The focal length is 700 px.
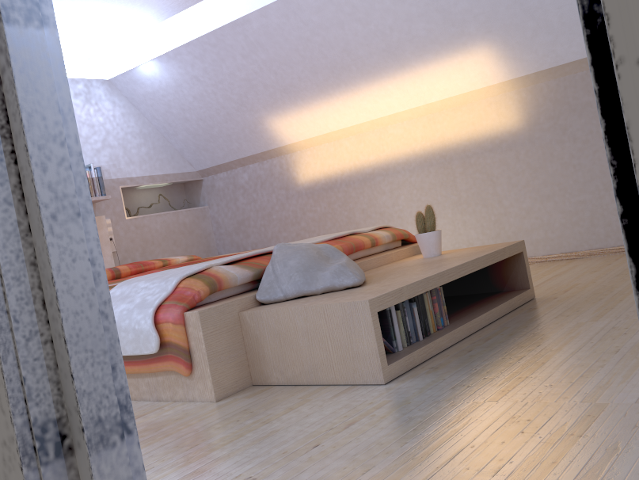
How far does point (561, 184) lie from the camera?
4.90 metres

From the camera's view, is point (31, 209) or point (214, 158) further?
point (214, 158)

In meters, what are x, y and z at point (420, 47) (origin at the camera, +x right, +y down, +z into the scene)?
(0.71, -1.36, 4.94)

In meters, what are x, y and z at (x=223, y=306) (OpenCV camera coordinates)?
(-0.38, 0.27, 2.81)

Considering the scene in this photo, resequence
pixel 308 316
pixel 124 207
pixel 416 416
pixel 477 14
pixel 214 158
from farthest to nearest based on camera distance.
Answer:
pixel 214 158, pixel 124 207, pixel 477 14, pixel 308 316, pixel 416 416

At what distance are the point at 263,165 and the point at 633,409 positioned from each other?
16.4 feet

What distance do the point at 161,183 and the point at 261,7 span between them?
7.07ft

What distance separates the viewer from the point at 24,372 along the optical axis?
104 centimetres

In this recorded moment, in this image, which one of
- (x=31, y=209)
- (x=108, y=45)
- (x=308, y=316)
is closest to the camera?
(x=31, y=209)

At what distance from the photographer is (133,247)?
6.20 metres

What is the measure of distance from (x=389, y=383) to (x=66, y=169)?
166 cm

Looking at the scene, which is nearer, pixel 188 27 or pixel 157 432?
pixel 157 432

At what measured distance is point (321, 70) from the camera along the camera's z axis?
5388mm

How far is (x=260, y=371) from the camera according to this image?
284 cm

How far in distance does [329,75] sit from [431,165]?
1.05 m

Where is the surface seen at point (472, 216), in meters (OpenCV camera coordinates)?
(1.15, -0.18, 5.32)

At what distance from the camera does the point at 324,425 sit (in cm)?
214

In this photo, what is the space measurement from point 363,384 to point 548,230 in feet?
9.53

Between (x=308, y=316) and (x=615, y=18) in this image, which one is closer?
(x=615, y=18)

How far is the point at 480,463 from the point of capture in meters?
1.63

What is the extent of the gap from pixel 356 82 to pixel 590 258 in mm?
2114

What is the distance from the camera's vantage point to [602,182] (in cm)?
473

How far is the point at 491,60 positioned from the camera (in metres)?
4.85
